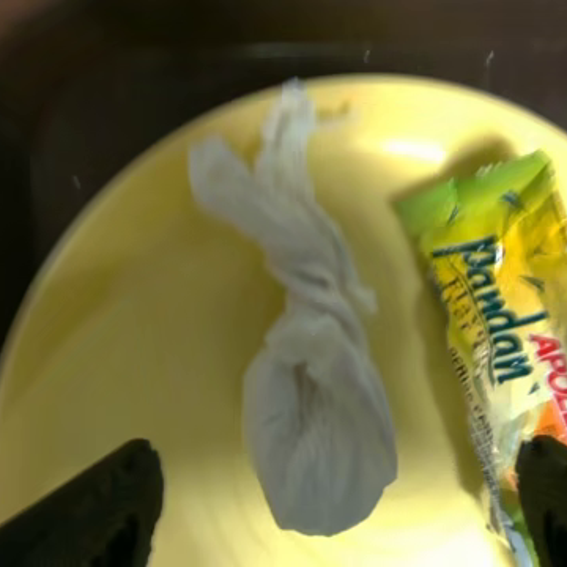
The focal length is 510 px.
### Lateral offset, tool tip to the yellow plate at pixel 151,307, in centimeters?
left by 4.5 centimeters

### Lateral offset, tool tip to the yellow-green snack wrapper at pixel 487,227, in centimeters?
right by 4.2 centimeters

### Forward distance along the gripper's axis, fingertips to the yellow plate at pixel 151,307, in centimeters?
4.2 centimeters

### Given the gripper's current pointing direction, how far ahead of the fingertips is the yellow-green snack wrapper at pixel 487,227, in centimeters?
6.1 centimeters

